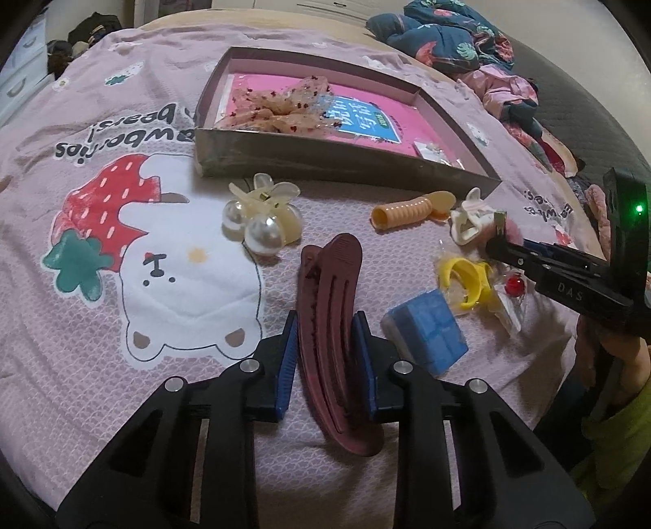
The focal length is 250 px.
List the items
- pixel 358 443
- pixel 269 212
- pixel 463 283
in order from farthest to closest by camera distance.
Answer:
pixel 463 283 > pixel 269 212 > pixel 358 443

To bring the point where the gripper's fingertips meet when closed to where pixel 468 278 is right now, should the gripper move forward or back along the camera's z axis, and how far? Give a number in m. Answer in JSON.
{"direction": "forward", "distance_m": 0.034}

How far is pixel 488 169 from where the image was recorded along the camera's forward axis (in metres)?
0.243

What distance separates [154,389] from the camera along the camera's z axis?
0.266ft

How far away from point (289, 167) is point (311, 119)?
1.72 inches

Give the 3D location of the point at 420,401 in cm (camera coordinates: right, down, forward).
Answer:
(2.7, 4.0, 5.8)

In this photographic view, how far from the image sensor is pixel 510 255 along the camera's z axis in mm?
166

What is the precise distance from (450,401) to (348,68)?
0.390 metres

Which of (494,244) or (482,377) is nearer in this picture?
(482,377)

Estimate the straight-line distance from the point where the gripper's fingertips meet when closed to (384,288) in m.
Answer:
0.043

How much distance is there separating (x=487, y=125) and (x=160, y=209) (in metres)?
0.676

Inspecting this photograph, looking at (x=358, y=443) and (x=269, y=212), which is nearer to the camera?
(x=358, y=443)

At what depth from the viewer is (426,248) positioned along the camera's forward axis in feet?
0.583

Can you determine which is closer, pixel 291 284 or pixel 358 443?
pixel 358 443

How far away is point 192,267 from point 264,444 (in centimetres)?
9.3

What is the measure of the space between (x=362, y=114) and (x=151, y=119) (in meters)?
0.228

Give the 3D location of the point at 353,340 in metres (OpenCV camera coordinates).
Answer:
(0.012, 0.036, 0.106)

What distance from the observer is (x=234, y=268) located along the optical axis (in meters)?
0.125

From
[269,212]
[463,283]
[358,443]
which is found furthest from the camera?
[463,283]

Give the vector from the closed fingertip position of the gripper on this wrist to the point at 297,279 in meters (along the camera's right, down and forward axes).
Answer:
(-0.015, -0.024, 0.002)

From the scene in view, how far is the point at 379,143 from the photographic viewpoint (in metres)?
0.237

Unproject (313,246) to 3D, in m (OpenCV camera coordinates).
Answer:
(-0.006, -0.007, 0.135)

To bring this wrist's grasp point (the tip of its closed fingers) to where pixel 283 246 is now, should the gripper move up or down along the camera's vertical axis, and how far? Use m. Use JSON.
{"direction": "up", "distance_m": 0.042}

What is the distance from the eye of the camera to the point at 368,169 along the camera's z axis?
17.8cm

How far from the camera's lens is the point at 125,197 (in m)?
0.123

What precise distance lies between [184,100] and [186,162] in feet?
0.309

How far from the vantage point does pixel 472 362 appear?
0.446 ft
